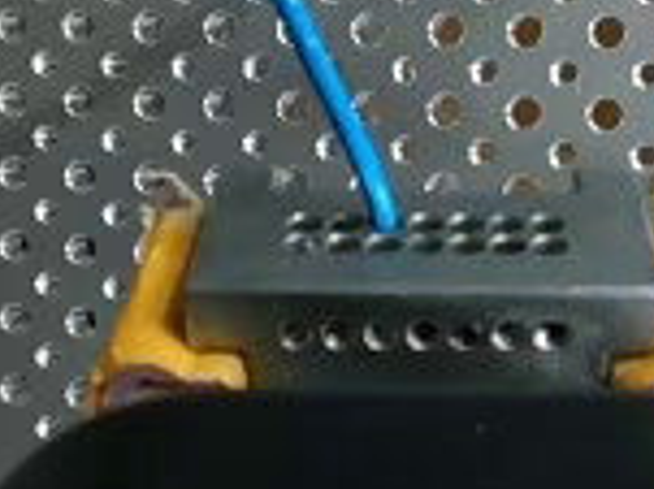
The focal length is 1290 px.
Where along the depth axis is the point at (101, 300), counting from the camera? 14.0 in
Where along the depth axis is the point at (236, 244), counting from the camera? 4.9 in
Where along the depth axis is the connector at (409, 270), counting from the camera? 4.7 in
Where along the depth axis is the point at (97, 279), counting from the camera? 14.0 in
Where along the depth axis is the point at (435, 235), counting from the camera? 4.9 in
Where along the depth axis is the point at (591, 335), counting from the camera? 4.6 in
